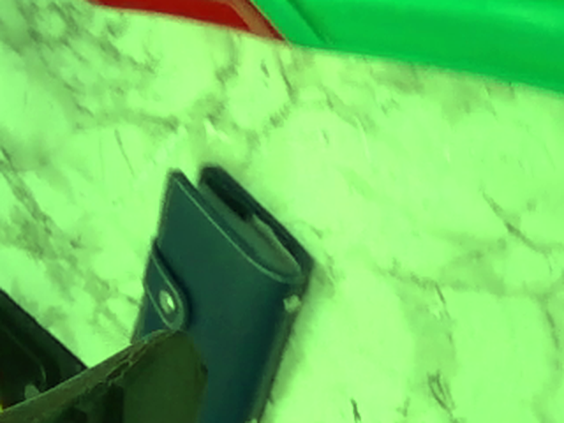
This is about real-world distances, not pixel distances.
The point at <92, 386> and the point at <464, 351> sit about 160mm from each other.
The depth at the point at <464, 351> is 247mm.
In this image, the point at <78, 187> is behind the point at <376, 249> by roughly 167mm.
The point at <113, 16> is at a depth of 377mm.
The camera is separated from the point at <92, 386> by 115mm.
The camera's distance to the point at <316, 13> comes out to 216mm.
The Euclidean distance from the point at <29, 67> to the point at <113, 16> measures 100mm.
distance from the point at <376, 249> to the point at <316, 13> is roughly 91mm
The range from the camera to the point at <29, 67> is 456mm.
